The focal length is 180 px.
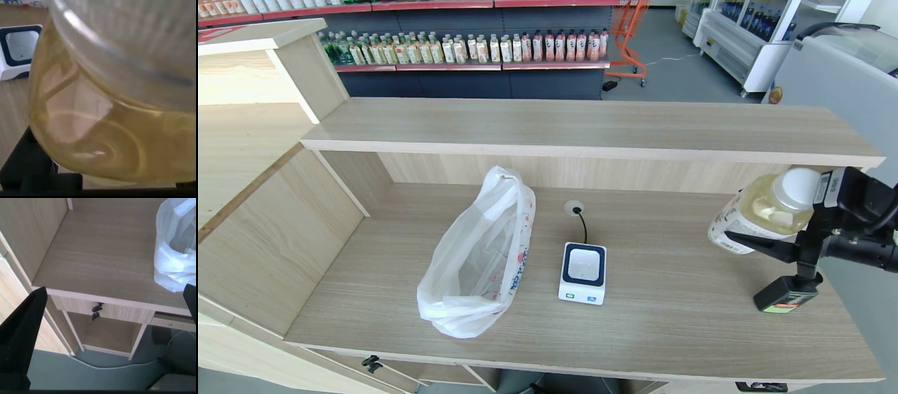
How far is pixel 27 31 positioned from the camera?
368 millimetres

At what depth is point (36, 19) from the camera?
46.6 centimetres

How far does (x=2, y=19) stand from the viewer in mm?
418

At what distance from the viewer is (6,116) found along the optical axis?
0.35 metres

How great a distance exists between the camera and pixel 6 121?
0.35m

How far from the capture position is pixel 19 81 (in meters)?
0.39

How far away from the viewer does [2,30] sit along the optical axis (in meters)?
0.34

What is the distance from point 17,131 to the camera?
1.153 ft
